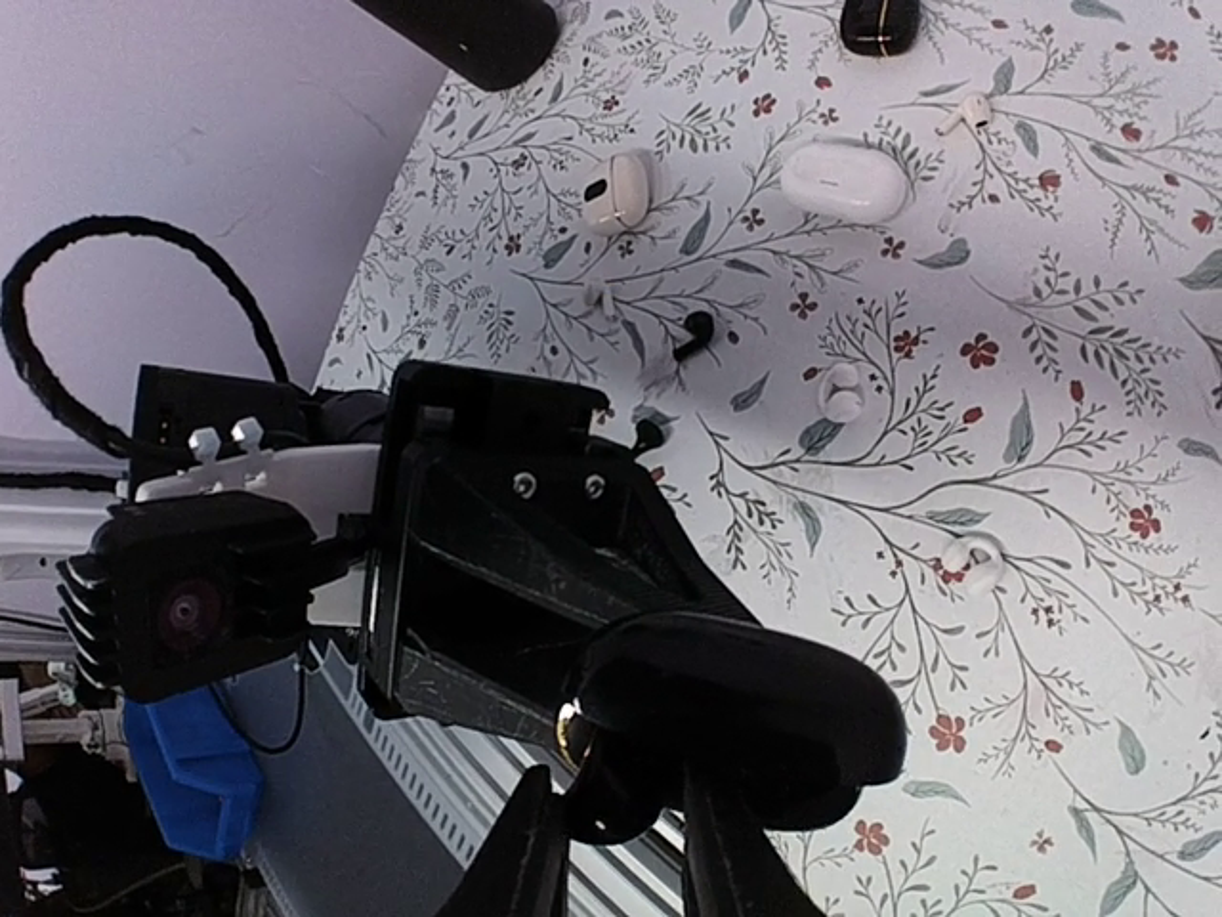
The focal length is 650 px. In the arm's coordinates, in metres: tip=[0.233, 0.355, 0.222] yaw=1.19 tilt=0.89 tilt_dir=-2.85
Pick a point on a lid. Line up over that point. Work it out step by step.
Lid: pixel (764, 717)
Where the gripper would land: (621, 788)
Gap right in the image ≈ 0.024 m
Gap up in the image ≈ 0.013 m
Image right, in the arm's axes = (cos(yaw), sin(yaw)) = (cos(1.19), sin(1.19)) = (0.372, 0.928)
Image up, in the arm's axes = (-sin(yaw), cos(yaw)) = (-0.928, 0.372)
Move = gap right · image right + gap up · image up = 0.024 · (0.372, 0.928) + 0.013 · (-0.928, 0.372) = (-0.003, 0.027) m
New position = tip + move = (0.233, 0.355) + (-0.003, 0.027) = (0.230, 0.382) m
Distance to move = √((-0.003)² + 0.027²) = 0.027 m
Lined up before the move (within 0.02 m)? 0.027 ≥ 0.02, so no
